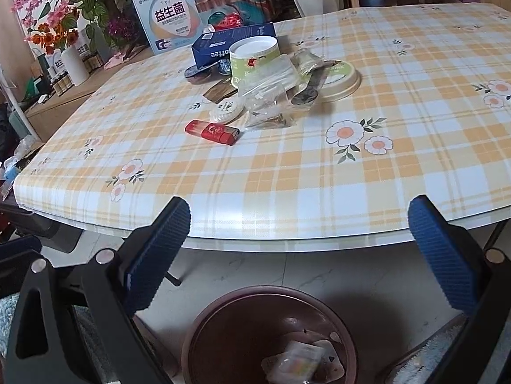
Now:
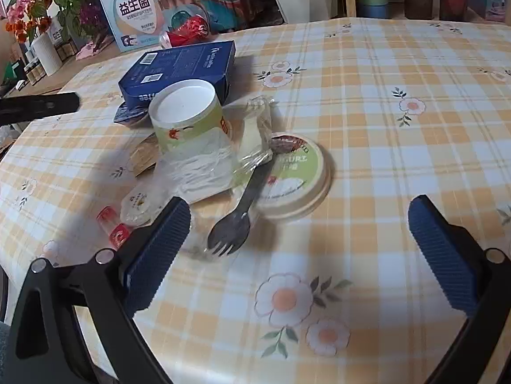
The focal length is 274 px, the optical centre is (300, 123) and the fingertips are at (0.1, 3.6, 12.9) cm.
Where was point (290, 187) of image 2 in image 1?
[336, 78]
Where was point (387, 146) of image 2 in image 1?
[393, 63]
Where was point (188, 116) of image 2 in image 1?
[262, 49]
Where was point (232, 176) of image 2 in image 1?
[296, 80]
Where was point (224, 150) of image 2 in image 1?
[286, 70]
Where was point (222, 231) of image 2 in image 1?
[301, 95]
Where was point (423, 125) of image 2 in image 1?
[414, 54]
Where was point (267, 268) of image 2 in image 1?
[330, 121]
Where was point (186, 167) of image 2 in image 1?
[260, 83]
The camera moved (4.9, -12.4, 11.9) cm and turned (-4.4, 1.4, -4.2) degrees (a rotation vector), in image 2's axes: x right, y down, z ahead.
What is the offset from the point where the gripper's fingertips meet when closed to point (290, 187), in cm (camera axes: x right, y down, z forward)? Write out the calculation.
Match in image 1: (336, 78)
Lens distortion: small
Without the rotation = (336, 78) rotated by (4.4, -1.4, 4.2) degrees = (334, 59)
Parallax in y = 59 - 187 = -128 px
Pixels from centre = 59 - 123 = -64 px
Depth = (focal length * move down - pixels from centre * move ahead) / parallax = (274 * (-12.4) - (-64) * 11.9) / (-128) = (-3397.6 - (-761.6)) / (-128) = -2636 / (-128) = 20.6 cm
Right of the camera = (x - centre x) * depth / focal length = (290 - 300) * 20.6 / 274 = -0.8 cm
Down from the camera = (y - centre y) * depth / focal length = (187 - 123) * 20.6 / 274 = 4.8 cm
Offset = (right, down, depth) - fingertips = (-0.8, 4.8, 20.6) - (0.1, 3.6, 12.9) = (-0.9, 1.2, 7.7) cm
Between the fingers? no
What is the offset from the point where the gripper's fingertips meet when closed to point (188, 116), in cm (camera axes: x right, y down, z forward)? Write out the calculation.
Match in image 1: (262, 49)
Lens distortion: small
Without the rotation = (262, 49) rotated by (4.4, -1.4, 4.2) degrees = (261, 23)
Parallax in y = 23 - 116 = -93 px
Pixels from centre = 23 - 123 = -100 px
Depth = (focal length * move down - pixels from centre * move ahead) / parallax = (274 * (-12.4) - (-100) * 11.9) / (-93) = (-3397.6 - (-1190)) / (-93) = -2207.6 / (-93) = 23.7 cm
Right of the camera ~ -10.3 cm
Down from the camera ~ -0.7 cm
Offset = (right, down, depth) - fingertips = (-10.3, -0.7, 23.7) - (0.1, 3.6, 12.9) = (-10.4, -4.3, 10.8) cm
Between the fingers? no
